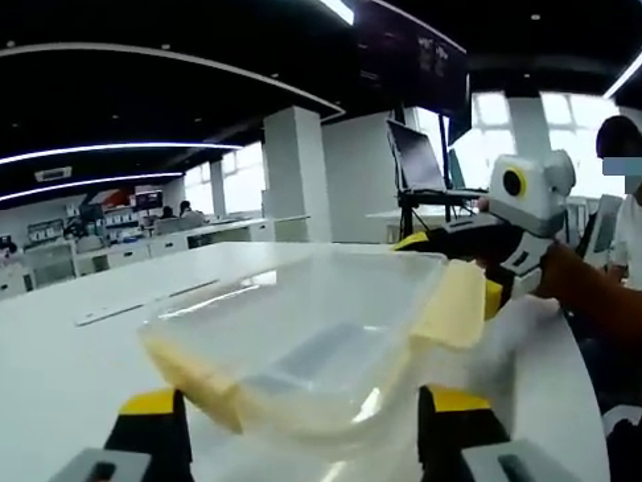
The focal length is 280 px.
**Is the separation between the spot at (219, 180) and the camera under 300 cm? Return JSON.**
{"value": false}

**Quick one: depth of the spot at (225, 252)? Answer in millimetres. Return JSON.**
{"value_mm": 896}

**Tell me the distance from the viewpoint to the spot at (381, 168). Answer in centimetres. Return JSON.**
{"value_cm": 490.3}

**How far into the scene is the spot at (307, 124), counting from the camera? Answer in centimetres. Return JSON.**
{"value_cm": 444.5}

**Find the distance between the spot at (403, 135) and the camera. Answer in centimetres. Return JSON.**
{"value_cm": 89.6}

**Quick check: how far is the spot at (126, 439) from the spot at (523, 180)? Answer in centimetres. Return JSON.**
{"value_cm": 30.0}

